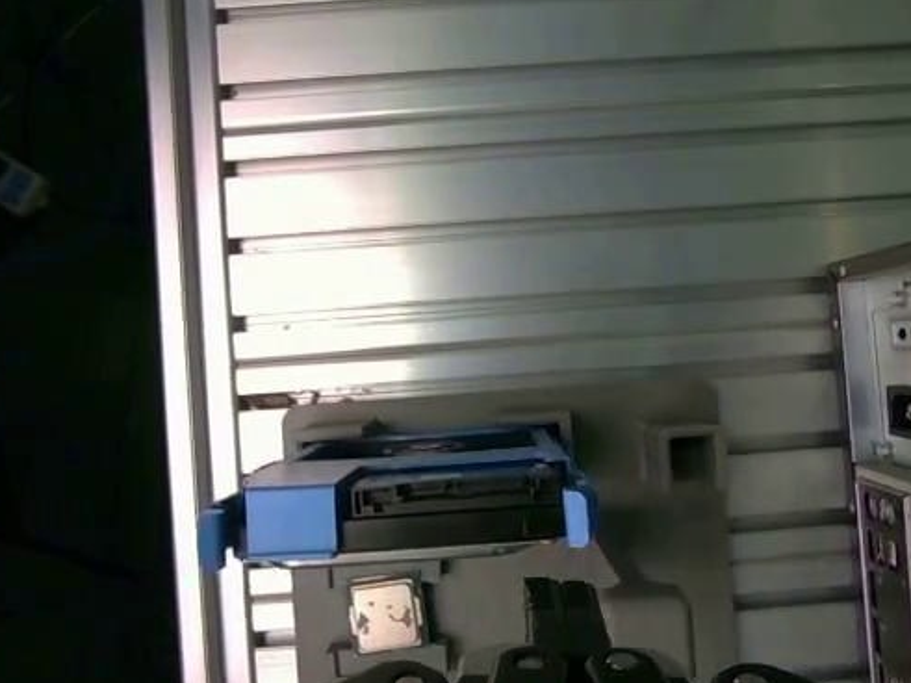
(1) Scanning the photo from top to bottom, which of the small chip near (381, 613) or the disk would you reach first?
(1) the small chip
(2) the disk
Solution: 2
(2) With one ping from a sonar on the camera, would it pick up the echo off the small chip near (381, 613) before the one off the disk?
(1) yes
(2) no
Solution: 2
